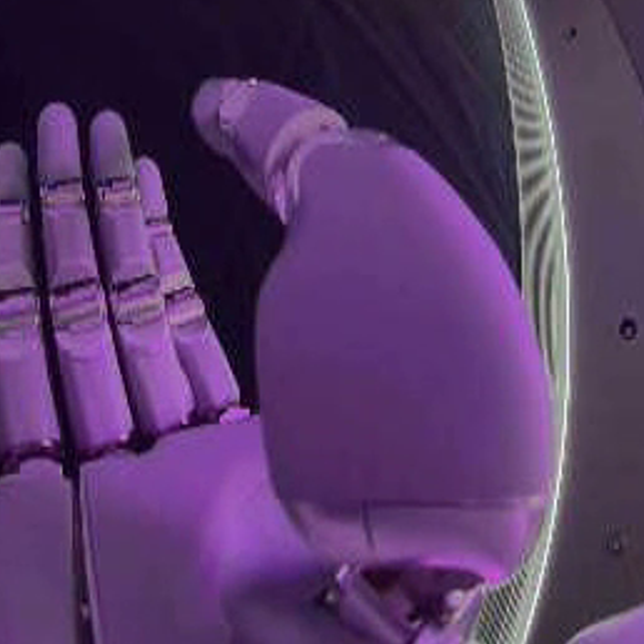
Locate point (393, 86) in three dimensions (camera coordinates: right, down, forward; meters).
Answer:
(0.240, -0.560, 0.917)

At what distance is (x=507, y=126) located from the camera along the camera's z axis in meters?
1.70

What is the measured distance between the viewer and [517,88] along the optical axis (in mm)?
1769

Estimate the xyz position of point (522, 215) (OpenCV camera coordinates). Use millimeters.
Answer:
(1124, -402, 1678)

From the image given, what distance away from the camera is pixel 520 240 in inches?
65.36

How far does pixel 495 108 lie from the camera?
1.58 metres

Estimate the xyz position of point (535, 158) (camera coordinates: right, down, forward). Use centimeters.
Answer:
(125.2, -65.7, 165.2)

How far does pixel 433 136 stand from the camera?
106.7cm

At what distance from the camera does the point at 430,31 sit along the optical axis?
112.8 cm

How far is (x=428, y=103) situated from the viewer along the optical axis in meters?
1.06

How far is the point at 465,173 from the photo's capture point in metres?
1.23

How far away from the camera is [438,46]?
1158mm
